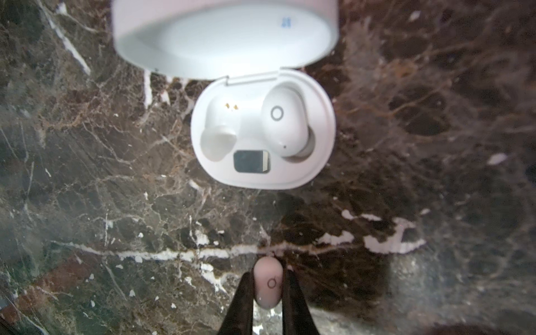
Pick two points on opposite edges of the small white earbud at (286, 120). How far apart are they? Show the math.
Actual size ~ 1.4 cm
Edges: (262, 125), (306, 117)
Size in pixels = sqrt((306 - 262)**2 + (125 - 117)**2) = 45 px
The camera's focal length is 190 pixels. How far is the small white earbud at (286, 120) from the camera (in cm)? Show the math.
Depth = focal length * actual size / size in pixels = 190 * 1.4 / 45 = 5.9 cm
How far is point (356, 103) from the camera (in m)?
0.073
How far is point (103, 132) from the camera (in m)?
0.130
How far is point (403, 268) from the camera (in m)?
0.078
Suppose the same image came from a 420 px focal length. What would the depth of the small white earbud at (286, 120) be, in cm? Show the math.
Depth = focal length * actual size / size in pixels = 420 * 1.4 / 45 = 13.1 cm
